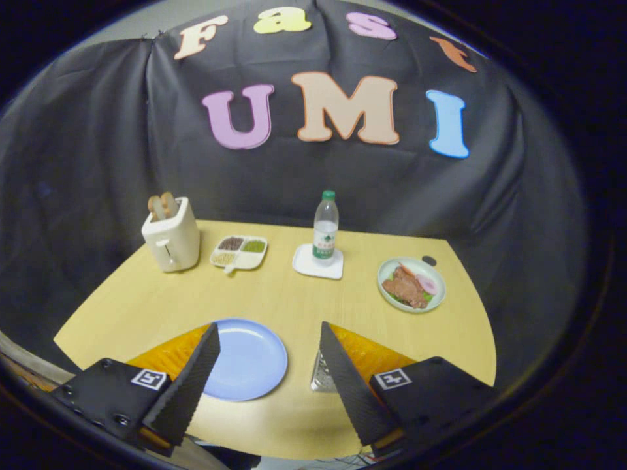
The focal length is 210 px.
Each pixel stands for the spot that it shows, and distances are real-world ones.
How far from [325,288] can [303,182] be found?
42.9 cm

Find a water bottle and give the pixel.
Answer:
(325, 228)

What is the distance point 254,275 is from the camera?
0.54 meters

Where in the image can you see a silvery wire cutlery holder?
(322, 378)

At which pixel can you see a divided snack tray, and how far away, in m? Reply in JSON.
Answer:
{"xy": [238, 252], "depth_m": 0.601}

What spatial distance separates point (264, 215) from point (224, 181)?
225 millimetres

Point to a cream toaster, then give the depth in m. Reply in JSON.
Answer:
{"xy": [172, 238], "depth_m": 0.465}

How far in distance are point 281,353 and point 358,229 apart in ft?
1.98

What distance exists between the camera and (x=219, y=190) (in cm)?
79.1

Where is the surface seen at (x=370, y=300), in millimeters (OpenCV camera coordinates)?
(146, 181, 491)

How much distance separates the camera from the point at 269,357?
1.087ft

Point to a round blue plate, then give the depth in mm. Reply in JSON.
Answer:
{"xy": [249, 359], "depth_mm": 323}

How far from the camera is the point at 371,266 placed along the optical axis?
23.83 inches

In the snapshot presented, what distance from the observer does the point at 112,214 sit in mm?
635

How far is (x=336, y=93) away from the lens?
53.2 centimetres

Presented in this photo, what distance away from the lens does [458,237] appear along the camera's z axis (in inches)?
29.90

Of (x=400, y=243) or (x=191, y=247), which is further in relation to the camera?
(x=400, y=243)

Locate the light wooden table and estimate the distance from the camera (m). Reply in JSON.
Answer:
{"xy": [279, 300], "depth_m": 0.474}

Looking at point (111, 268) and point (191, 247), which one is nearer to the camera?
point (191, 247)

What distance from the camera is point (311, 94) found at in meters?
0.54

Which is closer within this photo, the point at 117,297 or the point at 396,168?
the point at 117,297

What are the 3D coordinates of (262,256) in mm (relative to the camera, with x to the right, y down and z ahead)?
(-145, 69, 594)

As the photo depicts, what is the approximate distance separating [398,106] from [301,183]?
1.562 feet
